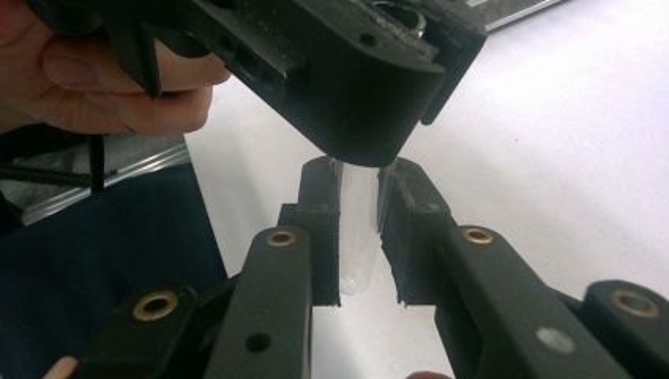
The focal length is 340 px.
> Next: the spot at x=119, y=272 or the spot at x=635, y=172, which is closer to the camera?
Looks like the spot at x=635, y=172.
> From where this photo was taken, how far away is the spot at x=641, y=248? A rough figure will do.
Close to 18 centimetres.
> For this photo, is the spot at x=661, y=221 or the spot at x=144, y=127 closer to the camera?
Closer: the spot at x=144, y=127
> What's the distance from my viewpoint to the spot at x=500, y=119? A rough figure will do.
25 centimetres, roughly.
